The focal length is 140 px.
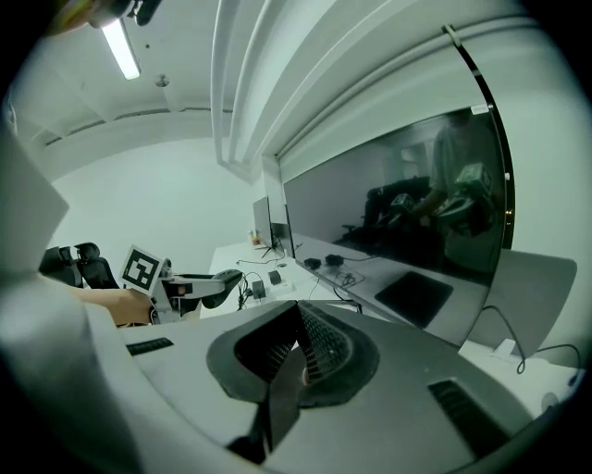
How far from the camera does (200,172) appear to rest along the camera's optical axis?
1.956 metres

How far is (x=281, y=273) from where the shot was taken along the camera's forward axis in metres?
0.807

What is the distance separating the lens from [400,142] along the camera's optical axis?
0.164 m

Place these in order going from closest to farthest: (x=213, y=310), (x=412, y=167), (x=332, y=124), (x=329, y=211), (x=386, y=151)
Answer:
(x=412, y=167) < (x=386, y=151) < (x=329, y=211) < (x=213, y=310) < (x=332, y=124)

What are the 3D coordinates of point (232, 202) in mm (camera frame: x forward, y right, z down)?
(2251, -1084, -548)

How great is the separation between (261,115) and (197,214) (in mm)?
1794

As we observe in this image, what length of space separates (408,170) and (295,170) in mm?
1284

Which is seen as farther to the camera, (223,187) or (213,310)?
(223,187)

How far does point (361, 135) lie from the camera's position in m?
0.627

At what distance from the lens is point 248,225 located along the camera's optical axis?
2413mm

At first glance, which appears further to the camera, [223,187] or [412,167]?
[223,187]

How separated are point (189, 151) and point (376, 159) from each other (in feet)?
9.275

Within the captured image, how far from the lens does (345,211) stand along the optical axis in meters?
0.313

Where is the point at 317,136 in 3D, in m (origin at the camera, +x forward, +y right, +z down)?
(0.935, 0.167, -0.745)

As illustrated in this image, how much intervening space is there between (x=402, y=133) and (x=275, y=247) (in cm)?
125.5

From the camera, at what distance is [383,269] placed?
249mm

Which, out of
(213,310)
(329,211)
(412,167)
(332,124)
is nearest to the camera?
(412,167)

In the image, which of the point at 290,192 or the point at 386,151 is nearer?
the point at 386,151

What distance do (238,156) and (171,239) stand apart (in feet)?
5.845

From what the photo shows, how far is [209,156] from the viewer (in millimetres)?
1991

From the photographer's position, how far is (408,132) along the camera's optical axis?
0.148 metres

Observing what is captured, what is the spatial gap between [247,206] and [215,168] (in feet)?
2.849

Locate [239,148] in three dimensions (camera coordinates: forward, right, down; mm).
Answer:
(2048, -954, -1441)
